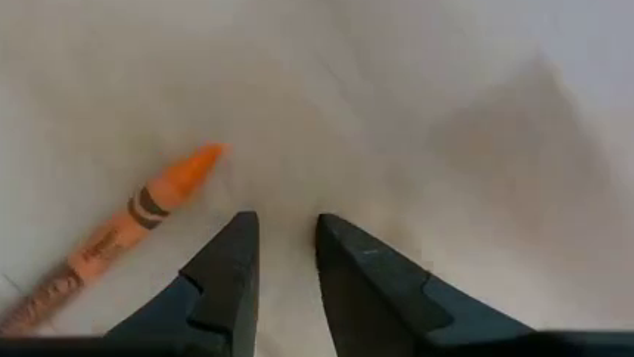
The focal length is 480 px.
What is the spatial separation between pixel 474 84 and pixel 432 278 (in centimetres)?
4.7

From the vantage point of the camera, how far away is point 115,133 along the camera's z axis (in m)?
0.103

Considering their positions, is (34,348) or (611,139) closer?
(34,348)

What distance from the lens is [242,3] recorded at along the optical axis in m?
0.098

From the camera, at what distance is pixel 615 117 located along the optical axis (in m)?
0.109

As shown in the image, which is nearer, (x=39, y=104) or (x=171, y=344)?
(x=171, y=344)

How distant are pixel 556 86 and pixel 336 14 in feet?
0.159

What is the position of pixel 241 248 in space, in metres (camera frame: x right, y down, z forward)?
(-0.014, 0.012, 0.084)

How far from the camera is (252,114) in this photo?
0.342ft

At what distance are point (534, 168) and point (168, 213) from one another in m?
0.081

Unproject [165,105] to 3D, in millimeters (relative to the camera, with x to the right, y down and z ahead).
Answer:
(-34, -16, 102)

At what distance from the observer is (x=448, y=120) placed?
4.21 inches

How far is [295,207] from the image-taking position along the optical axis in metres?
0.111

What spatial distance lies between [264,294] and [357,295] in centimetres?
3.9

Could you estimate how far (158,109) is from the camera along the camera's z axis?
0.103 metres

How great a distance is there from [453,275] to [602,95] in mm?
50

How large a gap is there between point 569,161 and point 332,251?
2.22 inches

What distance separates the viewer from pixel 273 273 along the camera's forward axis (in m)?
0.115

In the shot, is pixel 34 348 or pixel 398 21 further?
pixel 398 21

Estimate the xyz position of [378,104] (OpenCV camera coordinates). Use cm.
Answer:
(1.3, -1.6, 10.5)

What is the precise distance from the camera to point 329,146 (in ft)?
0.352
